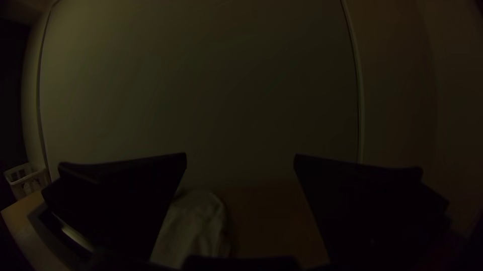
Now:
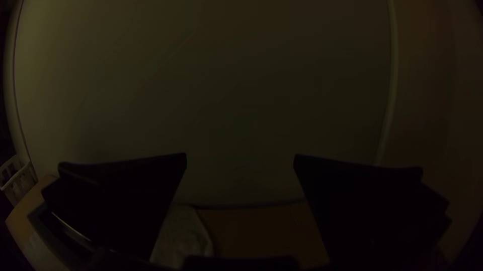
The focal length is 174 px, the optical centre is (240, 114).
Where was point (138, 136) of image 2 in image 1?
[168, 129]
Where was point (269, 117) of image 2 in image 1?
[261, 111]
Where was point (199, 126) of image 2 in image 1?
[214, 119]
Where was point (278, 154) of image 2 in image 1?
[271, 139]
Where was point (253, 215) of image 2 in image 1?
[256, 188]
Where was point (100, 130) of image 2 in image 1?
[136, 127]
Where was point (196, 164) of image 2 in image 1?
[211, 149]
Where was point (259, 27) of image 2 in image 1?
[249, 53]
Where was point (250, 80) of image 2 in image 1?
[246, 86]
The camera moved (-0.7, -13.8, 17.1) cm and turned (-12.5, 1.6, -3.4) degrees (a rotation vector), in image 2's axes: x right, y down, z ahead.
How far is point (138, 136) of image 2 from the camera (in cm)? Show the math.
Match in image 1: (168, 129)
Lens distortion: too large to triangulate
Estimated depth ≈ 37.0 cm
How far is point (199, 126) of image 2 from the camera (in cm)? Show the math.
Match in image 1: (214, 119)
Lens distortion: small
Corrected for the turn = (214, 119) rotated by (12.5, -1.6, 3.4) degrees = (209, 79)
Disparity in y = 79 - 126 = -47 px
Pixels from centre = 79 - 114 = -35 px
Depth = (focal length · move down - pixels from centre · move ahead) / disparity = (174 · (-13.8) - (-35) · 17.1) / (-47) = (-2401.2 - (-598.5)) / (-47) = -1802.7 / (-47) = 38.4 cm
